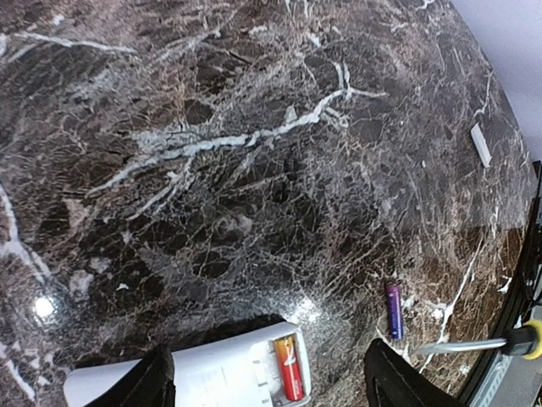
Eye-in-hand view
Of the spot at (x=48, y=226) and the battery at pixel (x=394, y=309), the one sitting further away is the battery at pixel (x=394, y=309).
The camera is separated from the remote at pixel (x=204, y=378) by 123 millimeters.
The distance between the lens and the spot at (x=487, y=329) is 257 millimeters.
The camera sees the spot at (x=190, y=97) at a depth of 155 millimeters.
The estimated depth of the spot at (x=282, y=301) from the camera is 162 millimeters.
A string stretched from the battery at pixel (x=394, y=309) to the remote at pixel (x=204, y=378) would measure 143 millimeters.
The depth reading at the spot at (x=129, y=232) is 135 millimeters.
